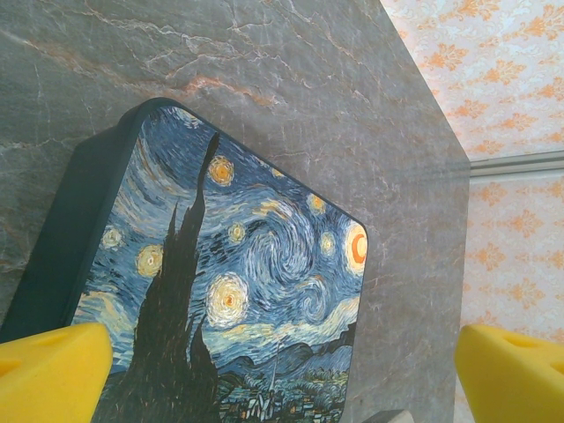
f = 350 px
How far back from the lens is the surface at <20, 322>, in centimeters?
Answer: Around 13.2 centimeters
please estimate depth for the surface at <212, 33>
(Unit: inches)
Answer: Around 9.4 inches
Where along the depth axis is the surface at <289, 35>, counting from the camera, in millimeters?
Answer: Around 302 millimeters
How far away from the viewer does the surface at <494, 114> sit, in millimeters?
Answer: Around 619 millimeters
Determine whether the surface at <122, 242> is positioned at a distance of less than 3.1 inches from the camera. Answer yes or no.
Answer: No
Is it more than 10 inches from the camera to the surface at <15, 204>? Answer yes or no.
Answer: No
